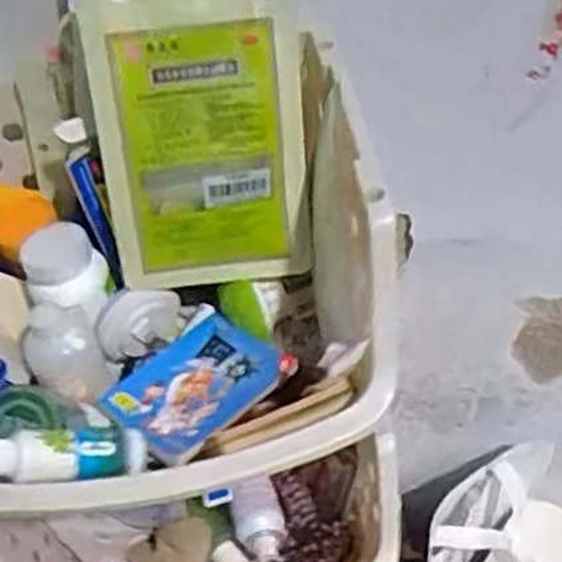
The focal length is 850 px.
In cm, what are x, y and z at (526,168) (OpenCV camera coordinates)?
(20.0, -9.1, 69.2)

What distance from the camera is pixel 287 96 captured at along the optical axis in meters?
0.534

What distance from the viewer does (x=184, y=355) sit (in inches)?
22.81

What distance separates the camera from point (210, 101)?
52.5cm

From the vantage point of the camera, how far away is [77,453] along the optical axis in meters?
0.486

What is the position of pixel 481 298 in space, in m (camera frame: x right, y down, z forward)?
(0.189, 0.017, 0.795)

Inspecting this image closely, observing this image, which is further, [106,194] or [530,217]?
[530,217]

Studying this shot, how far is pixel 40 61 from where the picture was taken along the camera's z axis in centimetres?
57.1

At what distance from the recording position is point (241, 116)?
0.531m

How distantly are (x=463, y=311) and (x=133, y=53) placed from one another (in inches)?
16.92

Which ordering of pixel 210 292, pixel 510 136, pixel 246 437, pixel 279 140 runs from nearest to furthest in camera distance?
pixel 246 437, pixel 279 140, pixel 210 292, pixel 510 136

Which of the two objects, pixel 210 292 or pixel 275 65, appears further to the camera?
pixel 210 292

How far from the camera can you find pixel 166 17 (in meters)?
0.505

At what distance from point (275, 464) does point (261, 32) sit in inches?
10.03

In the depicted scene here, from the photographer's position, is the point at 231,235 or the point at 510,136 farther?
the point at 510,136

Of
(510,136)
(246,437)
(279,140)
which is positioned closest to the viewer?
(246,437)

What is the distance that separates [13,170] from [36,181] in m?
0.017

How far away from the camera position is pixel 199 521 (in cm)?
72.5

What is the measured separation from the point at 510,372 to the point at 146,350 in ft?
1.497

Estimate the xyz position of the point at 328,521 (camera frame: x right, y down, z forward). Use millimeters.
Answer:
(41, 208, 720)

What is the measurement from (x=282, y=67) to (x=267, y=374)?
0.192m

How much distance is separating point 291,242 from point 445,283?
0.836 ft

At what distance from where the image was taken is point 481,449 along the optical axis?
3.258ft
